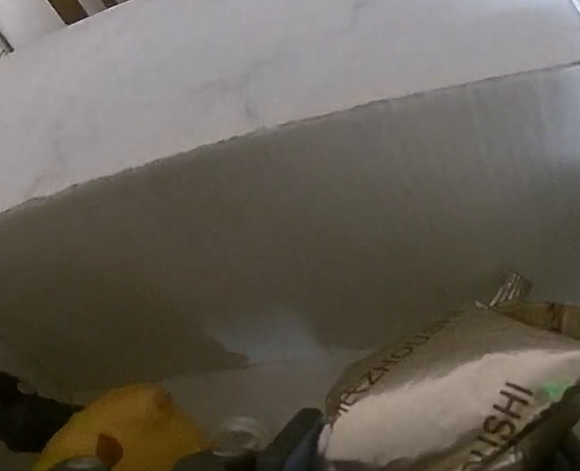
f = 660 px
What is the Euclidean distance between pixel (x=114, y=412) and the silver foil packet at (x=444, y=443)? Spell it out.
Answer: One hundred nineteen millimetres.
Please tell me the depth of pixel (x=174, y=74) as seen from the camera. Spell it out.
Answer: Four hundred nineteen millimetres.
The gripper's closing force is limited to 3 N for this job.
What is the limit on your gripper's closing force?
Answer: Your gripper's closing force is limited to 3 N.
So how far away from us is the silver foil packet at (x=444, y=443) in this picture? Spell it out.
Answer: One hundred nine millimetres.
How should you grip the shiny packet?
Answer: Grip it gently but securely so you don't crush or tear the wrapping.
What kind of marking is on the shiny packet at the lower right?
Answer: Dark capital letters
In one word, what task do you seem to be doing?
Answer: Grasping
